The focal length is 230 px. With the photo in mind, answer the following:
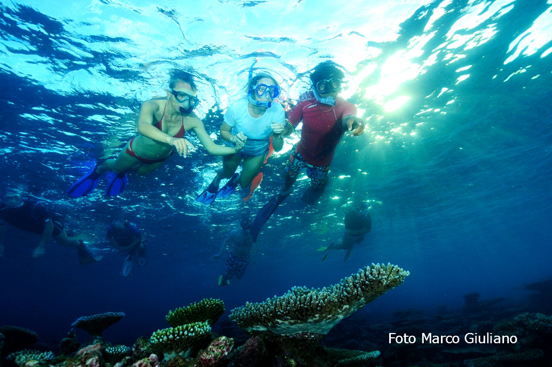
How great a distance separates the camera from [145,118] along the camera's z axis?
5887 millimetres

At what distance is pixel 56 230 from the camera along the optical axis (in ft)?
45.9

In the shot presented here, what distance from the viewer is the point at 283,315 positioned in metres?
3.06

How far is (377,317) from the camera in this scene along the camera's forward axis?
23719mm

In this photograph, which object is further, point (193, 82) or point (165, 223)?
point (165, 223)

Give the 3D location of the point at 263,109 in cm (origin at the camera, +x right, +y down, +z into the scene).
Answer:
(-36, -212, 652)

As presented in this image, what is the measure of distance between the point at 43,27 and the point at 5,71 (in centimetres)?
265

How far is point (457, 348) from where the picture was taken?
8180mm

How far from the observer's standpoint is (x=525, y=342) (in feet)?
23.0

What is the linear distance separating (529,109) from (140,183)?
23.5 m

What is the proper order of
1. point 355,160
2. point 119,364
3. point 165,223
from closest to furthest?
point 119,364
point 355,160
point 165,223

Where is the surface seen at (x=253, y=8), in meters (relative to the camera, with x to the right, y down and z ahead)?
(-0.61, -4.65, 6.07)

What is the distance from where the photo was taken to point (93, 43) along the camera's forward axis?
6754mm

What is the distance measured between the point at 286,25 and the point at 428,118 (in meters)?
9.69

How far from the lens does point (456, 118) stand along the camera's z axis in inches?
496

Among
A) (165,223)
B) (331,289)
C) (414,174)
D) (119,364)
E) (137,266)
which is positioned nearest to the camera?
(119,364)

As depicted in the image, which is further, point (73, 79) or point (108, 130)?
point (108, 130)

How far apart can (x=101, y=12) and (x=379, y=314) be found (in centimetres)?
3171

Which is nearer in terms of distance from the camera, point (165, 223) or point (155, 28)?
point (155, 28)

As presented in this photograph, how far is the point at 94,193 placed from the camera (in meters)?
16.1

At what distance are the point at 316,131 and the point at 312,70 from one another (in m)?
2.55

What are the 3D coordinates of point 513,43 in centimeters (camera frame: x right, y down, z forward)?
(898, -529, 860)

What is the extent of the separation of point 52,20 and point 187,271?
58344mm
